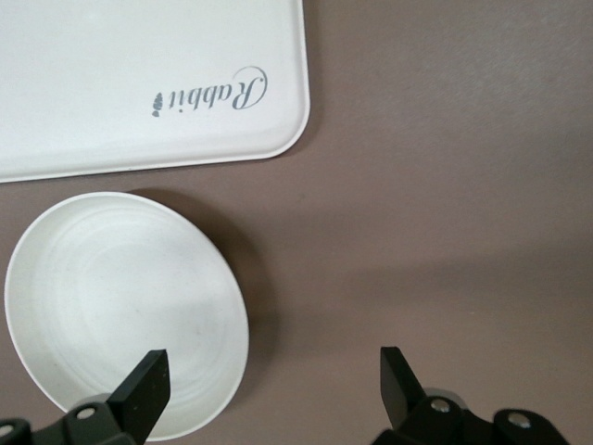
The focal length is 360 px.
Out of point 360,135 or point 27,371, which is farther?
point 27,371

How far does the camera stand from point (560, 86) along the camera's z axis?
21.6 centimetres

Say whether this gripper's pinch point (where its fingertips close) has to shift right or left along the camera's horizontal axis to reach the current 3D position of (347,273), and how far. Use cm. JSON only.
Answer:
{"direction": "right", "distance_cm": 4.6}

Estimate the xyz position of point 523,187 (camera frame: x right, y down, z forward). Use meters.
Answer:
(0.144, -0.023, 0.229)

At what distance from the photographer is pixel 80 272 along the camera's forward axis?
0.939ft

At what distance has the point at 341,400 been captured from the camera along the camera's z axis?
0.900ft

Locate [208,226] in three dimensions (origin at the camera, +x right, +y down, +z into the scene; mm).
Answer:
(-67, 2, 267)

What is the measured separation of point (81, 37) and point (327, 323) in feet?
0.892

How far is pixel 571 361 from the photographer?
242 millimetres

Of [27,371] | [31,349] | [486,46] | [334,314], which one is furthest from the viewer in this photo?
[27,371]

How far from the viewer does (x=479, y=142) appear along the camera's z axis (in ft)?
0.749

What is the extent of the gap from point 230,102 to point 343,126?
79mm

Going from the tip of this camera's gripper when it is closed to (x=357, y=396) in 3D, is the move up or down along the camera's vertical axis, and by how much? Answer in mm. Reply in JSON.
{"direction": "down", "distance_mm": 71}

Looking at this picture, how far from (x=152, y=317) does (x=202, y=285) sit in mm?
54

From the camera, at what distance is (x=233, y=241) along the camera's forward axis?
0.266 meters

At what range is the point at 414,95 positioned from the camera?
22.9cm

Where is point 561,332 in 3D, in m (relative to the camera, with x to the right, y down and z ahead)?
(0.178, 0.073, 0.240)

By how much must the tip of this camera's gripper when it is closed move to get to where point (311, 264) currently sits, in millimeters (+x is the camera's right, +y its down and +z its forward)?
(20, -30, 95)

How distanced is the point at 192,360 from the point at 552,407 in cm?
26.7

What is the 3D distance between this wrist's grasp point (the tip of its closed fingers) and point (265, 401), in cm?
14.7

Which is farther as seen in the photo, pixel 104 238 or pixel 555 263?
pixel 104 238

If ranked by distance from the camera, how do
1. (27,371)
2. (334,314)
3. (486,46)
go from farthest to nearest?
(27,371) → (334,314) → (486,46)

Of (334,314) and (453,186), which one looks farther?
(334,314)

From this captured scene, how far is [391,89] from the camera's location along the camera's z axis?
0.758 feet

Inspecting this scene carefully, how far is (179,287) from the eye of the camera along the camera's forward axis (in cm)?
27.6

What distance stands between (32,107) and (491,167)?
1.088ft

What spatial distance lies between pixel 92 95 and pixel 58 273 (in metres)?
0.142
